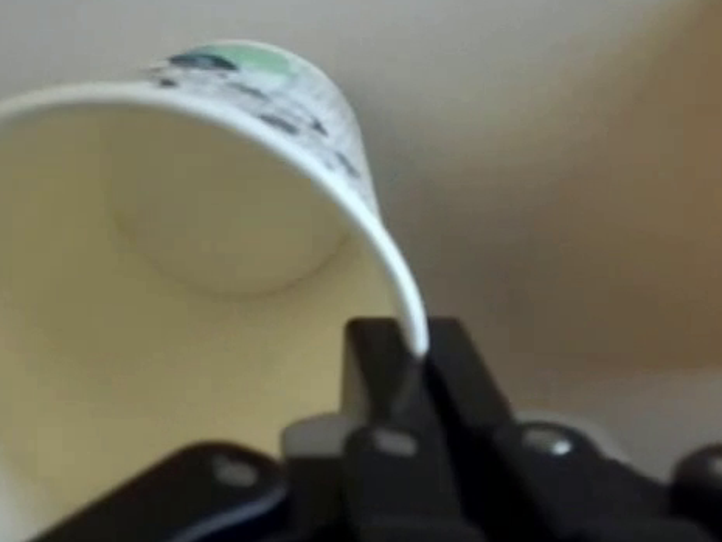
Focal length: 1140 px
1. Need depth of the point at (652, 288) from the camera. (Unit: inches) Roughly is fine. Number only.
12
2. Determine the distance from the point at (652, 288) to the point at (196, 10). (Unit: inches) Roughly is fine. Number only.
6
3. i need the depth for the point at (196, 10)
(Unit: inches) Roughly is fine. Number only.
11
